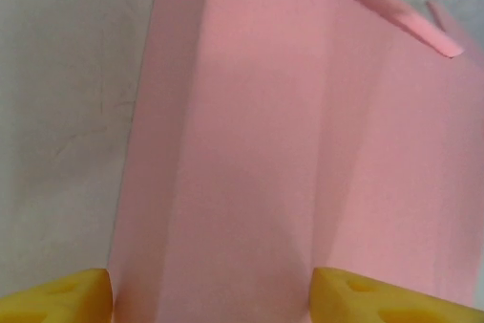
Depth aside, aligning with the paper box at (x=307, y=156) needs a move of 2.5 cm to the right and 2.8 cm up.
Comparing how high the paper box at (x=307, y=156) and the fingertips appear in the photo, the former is higher.
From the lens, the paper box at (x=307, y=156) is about 9.7 cm away.
